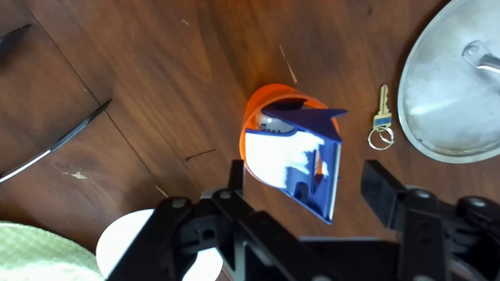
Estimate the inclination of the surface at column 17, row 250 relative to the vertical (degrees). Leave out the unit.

40

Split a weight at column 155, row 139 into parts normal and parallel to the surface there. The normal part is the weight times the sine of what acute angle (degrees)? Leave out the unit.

90

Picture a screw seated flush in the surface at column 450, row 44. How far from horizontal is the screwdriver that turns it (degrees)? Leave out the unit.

88

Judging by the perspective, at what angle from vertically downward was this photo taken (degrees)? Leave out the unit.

25

